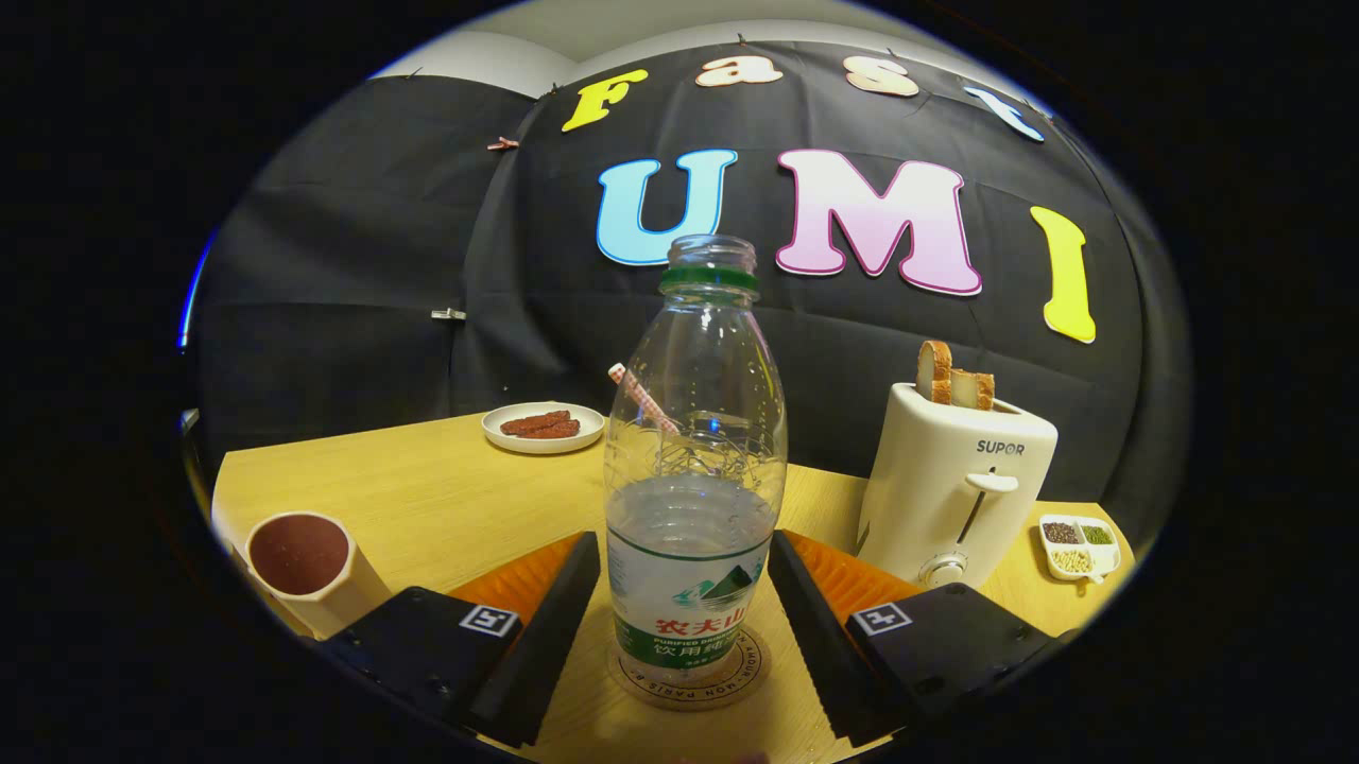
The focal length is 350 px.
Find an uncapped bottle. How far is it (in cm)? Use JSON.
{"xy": [697, 467], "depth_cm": 10.3}
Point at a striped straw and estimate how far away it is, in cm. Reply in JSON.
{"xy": [641, 397], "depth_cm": 10.9}
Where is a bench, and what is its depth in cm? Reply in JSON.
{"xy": [424, 498], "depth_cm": 28.7}
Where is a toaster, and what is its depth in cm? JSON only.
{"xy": [955, 483], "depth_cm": 14.8}
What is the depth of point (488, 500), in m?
0.31
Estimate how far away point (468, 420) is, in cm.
58.2
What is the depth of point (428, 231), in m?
0.70
